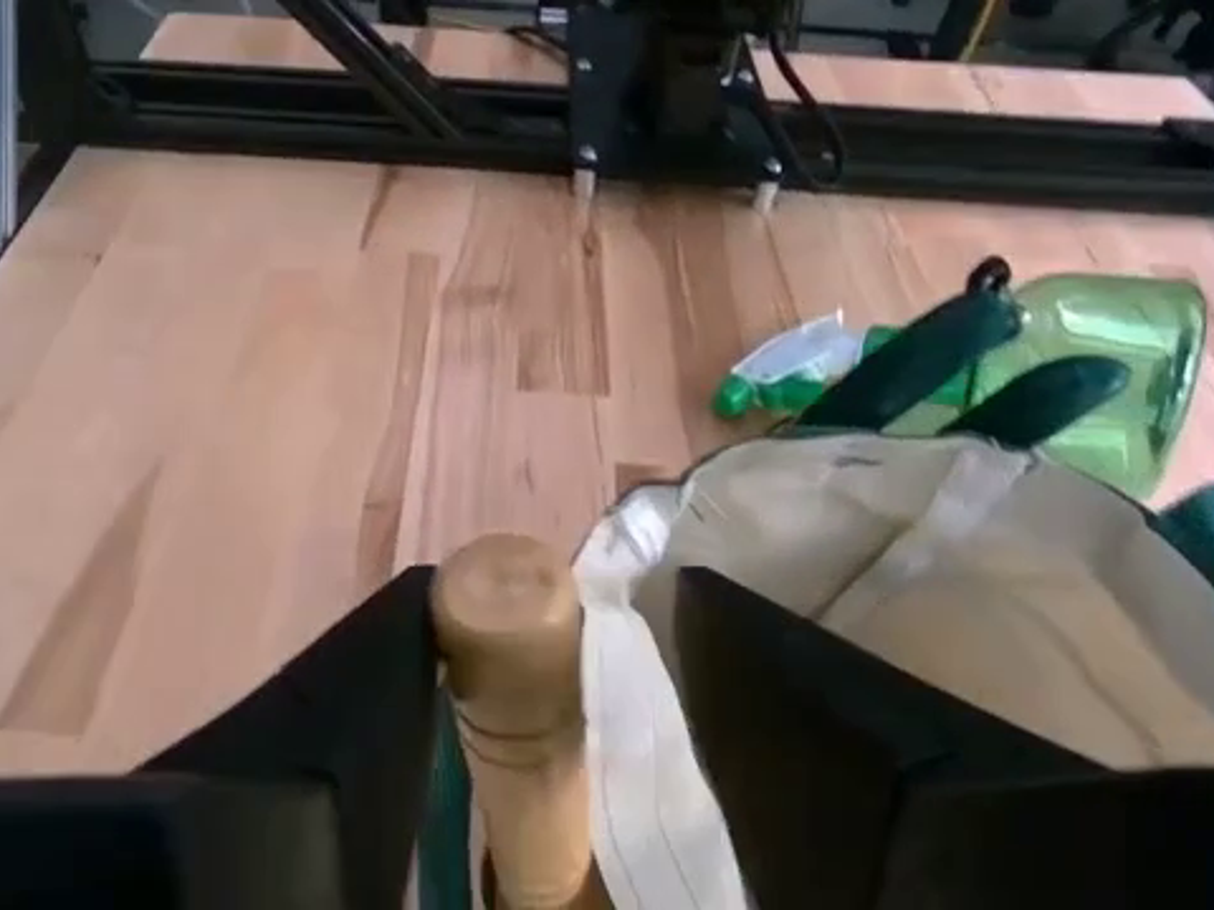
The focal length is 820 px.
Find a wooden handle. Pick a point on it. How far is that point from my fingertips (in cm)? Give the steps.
Where the fingertips would meet: at (570, 595), depth ≈ 10.9 cm
Wooden handle: at (509, 620), depth ≈ 9.1 cm
Forward = object depth − fingertip depth = 9.1 − 10.9 = -1.8 cm
Right of the fingertips ≈ -0.8 cm
Down from the fingertips ≈ 0.0 cm
Straight-line distance = √(forward² + right² + down²) = √((-1.8)² + (-0.8)² + 0.0²) = 2.0 cm
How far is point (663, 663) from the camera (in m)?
0.167
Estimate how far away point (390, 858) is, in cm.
7.6
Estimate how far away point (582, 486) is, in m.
0.350
